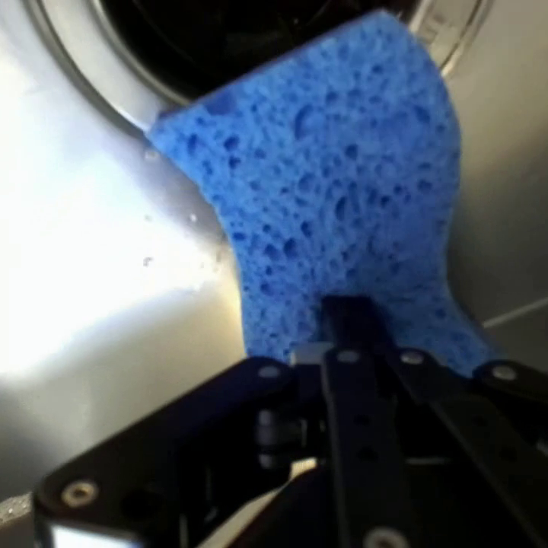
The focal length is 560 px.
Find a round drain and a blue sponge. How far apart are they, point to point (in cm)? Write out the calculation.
Round drain: pixel (151, 52), depth ~ 15.6 cm
Blue sponge: pixel (317, 147), depth ~ 14.0 cm
Offset in the image plane ~ 5.4 cm
Depth offset = 15.6 - 14.0 = 1.6 cm
Total distance = sqrt(offset in the image plane**2 + depth offset**2) = sqrt(5.4**2 + 1.6**2) = 5.6 cm
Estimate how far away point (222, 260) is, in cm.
17.9
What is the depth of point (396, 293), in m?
0.16
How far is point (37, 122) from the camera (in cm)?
15.3
